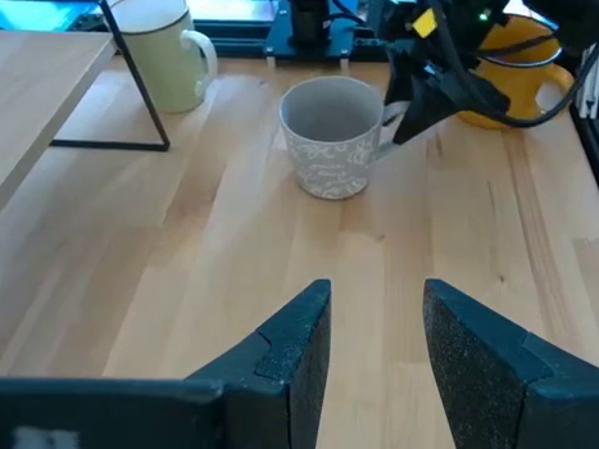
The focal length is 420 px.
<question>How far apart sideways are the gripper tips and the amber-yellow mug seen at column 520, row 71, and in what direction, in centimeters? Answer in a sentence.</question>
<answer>Lining my fingers up with the amber-yellow mug seen at column 520, row 71 takes a sideways move of 19.0 centimeters right.</answer>
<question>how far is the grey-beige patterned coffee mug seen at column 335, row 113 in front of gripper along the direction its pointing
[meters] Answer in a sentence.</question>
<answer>In the gripper's forward direction, the gap from the tips to the grey-beige patterned coffee mug seen at column 335, row 113 measures 0.382 meters.</answer>
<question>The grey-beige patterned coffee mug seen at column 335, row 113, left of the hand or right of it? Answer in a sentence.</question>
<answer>The lateral correction needed for the grey-beige patterned coffee mug seen at column 335, row 113 is to the left.</answer>
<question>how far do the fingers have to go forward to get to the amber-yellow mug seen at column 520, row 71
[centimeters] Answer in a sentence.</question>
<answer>The gripper's remaining advance to be level with the amber-yellow mug seen at column 520, row 71 is 38.9 centimeters.</answer>
